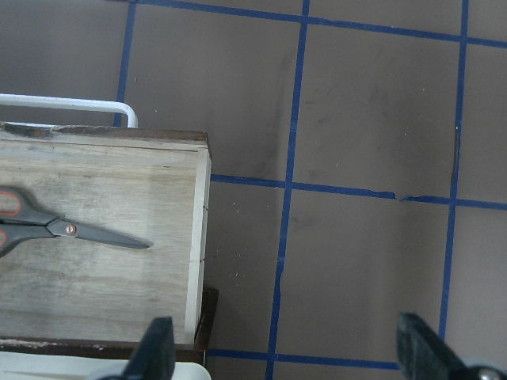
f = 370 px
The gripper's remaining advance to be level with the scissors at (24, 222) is 0.207 meters.
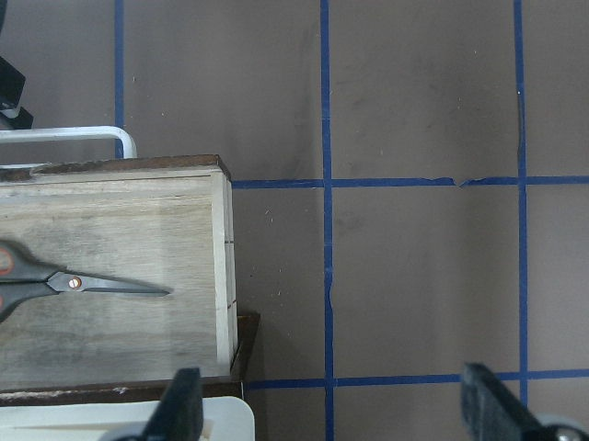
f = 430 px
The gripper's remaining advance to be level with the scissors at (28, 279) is 0.205 meters.
